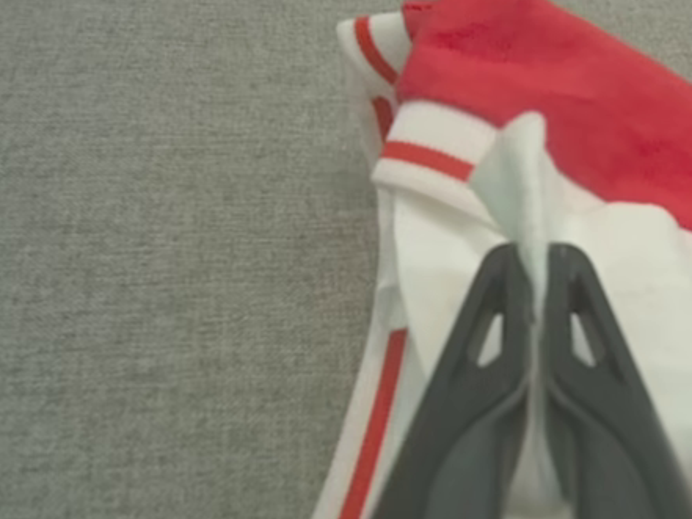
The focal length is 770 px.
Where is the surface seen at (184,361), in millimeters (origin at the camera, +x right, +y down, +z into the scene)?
(-30, 19, 157)

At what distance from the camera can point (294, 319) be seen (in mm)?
162

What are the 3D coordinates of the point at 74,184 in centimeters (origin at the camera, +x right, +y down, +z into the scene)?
(-5.9, -1.7, 18.6)

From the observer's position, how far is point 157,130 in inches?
7.73

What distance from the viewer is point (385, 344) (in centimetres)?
15.6

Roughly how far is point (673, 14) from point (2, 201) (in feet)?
0.646

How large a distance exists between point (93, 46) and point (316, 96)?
0.062 meters

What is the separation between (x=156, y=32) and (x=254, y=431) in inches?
4.92

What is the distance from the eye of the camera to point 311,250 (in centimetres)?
17.3

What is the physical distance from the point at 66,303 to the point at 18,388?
0.019 meters

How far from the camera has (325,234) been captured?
17.5 centimetres

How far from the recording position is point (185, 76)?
0.209 m

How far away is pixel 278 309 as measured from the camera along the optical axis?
0.537 ft

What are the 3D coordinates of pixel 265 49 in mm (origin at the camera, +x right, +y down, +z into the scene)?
(-21, -58, 217)

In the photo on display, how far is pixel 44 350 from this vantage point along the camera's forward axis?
16.0 cm

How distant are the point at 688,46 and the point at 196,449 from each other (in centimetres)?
18.0

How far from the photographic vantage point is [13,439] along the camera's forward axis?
0.150 metres
